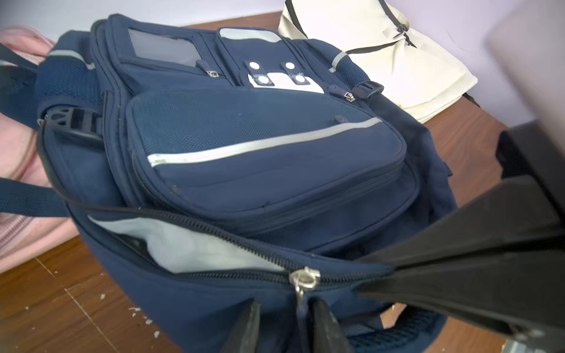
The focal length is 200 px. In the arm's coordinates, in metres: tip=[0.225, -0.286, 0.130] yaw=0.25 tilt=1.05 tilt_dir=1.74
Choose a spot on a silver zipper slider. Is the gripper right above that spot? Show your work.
Silver zipper slider: at (304, 276)
Spot straight below the gripper: (281, 293)
Gap right in the image ≈ 0.007 m
Gap up in the image ≈ 0.004 m
Image right, in the arm's axes = (cos(yaw), sin(yaw)) = (cos(0.25), sin(0.25)) = (0.969, 0.247)
Image up, in the arm's axes = (-sin(yaw), cos(yaw)) = (-0.247, 0.969)
Move = gap right × image right + gap up × image up = 0.007 × (0.969, 0.247) + 0.004 × (-0.247, 0.969) = (0.006, 0.006) m
Goal = tip + move = (0.225, -0.286) + (0.006, 0.006) = (0.231, -0.280) m
Distance to move = √(0.006² + 0.006²) = 0.008 m
Lined up (within 0.02 m)? 0.008 < 0.02, so yes
